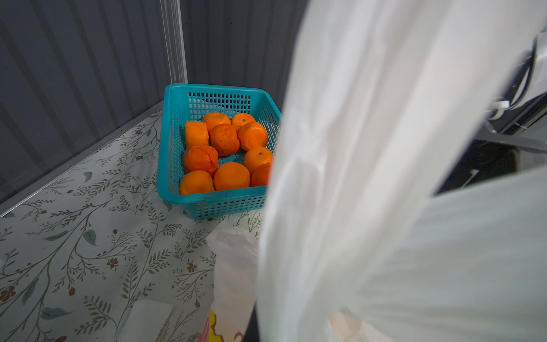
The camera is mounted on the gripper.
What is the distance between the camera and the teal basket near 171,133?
It's roughly 37.1 centimetres from the lens.
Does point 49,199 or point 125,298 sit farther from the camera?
My answer is point 49,199.
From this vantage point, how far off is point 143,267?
I'd say 29.2 centimetres.
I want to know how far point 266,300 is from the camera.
About 7.4 centimetres.
